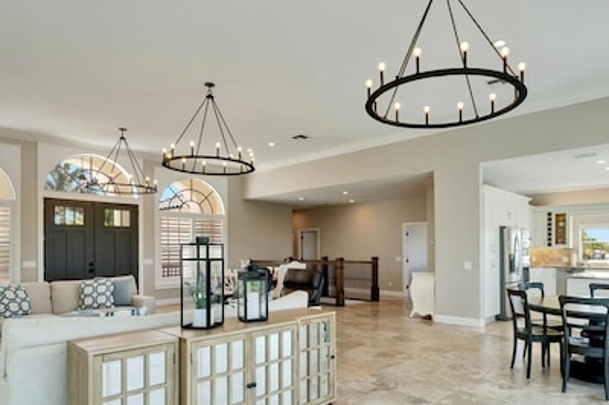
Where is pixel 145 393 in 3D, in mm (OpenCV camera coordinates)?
(-872, 1068, 2386)

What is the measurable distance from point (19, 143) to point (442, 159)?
747 cm

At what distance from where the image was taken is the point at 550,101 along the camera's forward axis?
5.67 m

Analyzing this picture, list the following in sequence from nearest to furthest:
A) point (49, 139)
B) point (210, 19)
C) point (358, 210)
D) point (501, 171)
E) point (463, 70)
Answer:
point (463, 70)
point (210, 19)
point (501, 171)
point (49, 139)
point (358, 210)

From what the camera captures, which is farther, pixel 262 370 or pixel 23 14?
pixel 23 14

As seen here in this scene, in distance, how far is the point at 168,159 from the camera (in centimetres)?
587

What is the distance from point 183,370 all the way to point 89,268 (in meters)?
7.26

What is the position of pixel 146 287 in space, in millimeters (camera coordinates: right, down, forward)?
(-3371, 1871, 9524)

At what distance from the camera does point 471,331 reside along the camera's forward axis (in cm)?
629

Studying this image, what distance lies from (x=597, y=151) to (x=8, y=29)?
689cm

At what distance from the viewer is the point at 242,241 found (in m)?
11.3

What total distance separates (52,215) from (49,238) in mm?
432

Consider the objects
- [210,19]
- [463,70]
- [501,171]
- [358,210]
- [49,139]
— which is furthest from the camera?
[358,210]

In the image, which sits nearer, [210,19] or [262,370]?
[262,370]

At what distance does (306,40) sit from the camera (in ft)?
14.2

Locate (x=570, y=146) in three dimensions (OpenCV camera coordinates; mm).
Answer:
(3611, -745, 5556)

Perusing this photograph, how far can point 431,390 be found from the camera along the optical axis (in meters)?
3.75

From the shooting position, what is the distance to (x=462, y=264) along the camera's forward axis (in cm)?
672

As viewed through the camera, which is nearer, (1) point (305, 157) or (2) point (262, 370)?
(2) point (262, 370)

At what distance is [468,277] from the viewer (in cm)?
664

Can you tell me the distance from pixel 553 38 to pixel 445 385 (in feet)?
11.5

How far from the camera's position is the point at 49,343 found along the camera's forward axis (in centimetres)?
257

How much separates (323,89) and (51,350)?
4.17 metres
